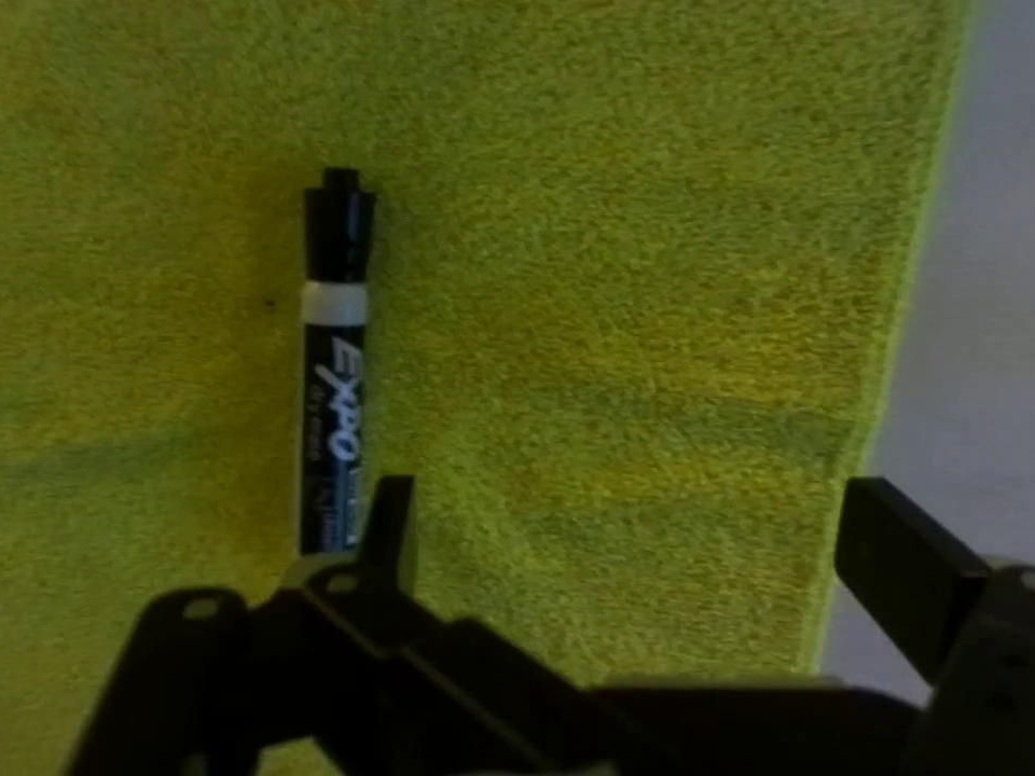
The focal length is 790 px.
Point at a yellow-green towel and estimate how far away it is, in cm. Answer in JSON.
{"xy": [607, 271], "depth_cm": 20.5}
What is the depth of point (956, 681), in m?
0.088
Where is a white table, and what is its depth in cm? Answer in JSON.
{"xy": [1027, 271], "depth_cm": 18.5}
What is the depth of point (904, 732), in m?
0.087
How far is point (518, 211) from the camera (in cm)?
20.6
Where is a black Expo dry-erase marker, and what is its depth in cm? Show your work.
Location: (334, 368)
Edges: (302, 361), (365, 364)
Apparent span = sqrt((365 - 302)^2 + (364 - 361)^2) = 63 px
Physical span: about 1.6 cm
Distance = focal length * physical span / apparent span = 790 * 1.6 / 63 = 20.1 cm
